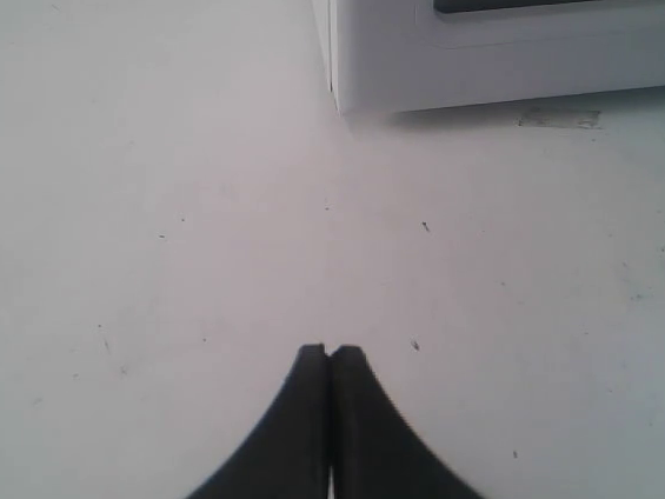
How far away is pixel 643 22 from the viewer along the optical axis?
0.332 meters

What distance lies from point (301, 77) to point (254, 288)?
0.199 m

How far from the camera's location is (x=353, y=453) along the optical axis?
0.260 feet

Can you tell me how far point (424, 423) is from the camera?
0.232 m

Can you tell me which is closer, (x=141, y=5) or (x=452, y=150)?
(x=452, y=150)

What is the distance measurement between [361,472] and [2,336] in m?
0.242

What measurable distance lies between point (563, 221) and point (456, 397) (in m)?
0.126

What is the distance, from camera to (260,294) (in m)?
0.277

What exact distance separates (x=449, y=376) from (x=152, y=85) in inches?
11.61

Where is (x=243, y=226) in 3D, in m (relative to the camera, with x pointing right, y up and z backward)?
(-0.048, 0.012, -0.310)

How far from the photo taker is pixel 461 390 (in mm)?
242

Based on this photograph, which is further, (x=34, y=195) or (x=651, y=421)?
(x=34, y=195)

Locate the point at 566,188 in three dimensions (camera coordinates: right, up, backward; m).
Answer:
(0.132, 0.034, -0.330)

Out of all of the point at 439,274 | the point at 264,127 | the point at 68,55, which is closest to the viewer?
the point at 439,274

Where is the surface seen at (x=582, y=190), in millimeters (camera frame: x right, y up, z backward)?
(140, 33, -329)

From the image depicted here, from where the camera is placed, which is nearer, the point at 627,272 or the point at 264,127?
the point at 627,272

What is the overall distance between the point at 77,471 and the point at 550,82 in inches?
12.53

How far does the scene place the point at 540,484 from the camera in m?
0.215

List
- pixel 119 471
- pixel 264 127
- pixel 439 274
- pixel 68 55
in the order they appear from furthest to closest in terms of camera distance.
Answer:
pixel 68 55 → pixel 264 127 → pixel 439 274 → pixel 119 471

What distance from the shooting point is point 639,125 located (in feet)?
1.221

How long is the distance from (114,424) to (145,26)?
0.356 meters

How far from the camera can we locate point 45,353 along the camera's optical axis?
25.5cm

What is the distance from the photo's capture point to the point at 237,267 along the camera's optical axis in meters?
0.289
